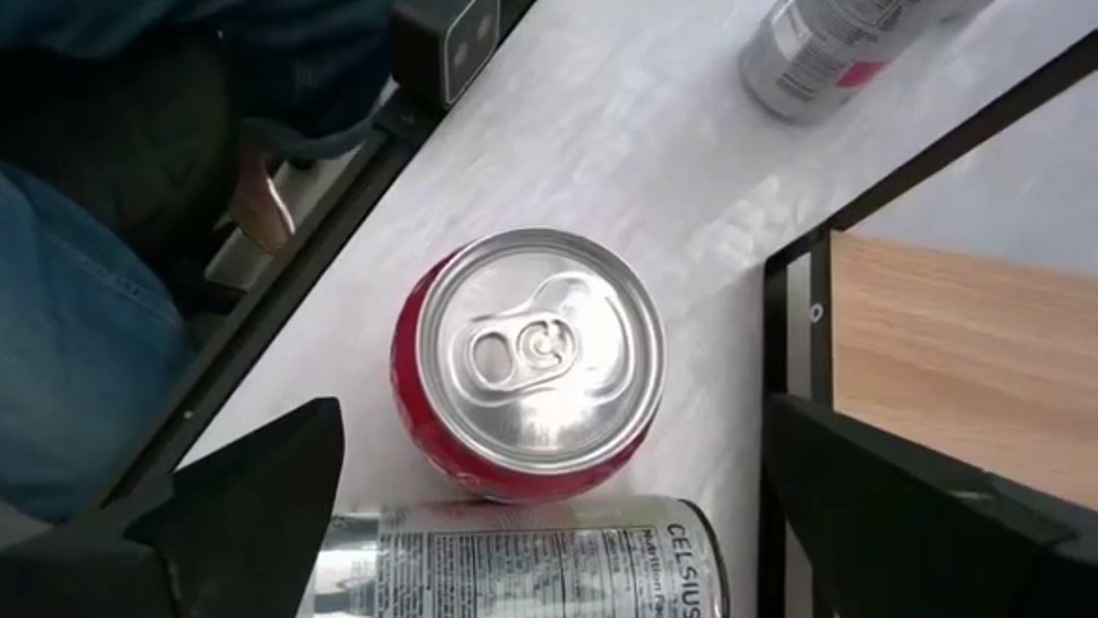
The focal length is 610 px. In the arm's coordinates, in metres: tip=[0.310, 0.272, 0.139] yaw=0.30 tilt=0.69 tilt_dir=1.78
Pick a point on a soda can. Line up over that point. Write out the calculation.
Soda can: pixel (528, 335)
Where the gripper would land: (541, 449)
Offset right in the image ~ -0.002 m
Offset up in the image ~ 0.024 m
Image right, in the arm's axes = (cos(yaw), sin(yaw)) = (cos(0.30), sin(0.30)) = (0.955, 0.296)
Image up, in the arm's axes = (-sin(yaw), cos(yaw)) = (-0.296, 0.955)
Move = offset right * image right + offset up * image up = -0.002 * (0.955, 0.296) + 0.024 * (-0.296, 0.955) = (-0.009, 0.022) m
New position = tip + move = (0.310, 0.272) + (-0.009, 0.022) = (0.301, 0.294) m
Distance to move = sqrt((-0.009)**2 + 0.022**2) = 0.024 m
Lined up before moving (within 0.02 m)? 0.024 >= 0.02, so no
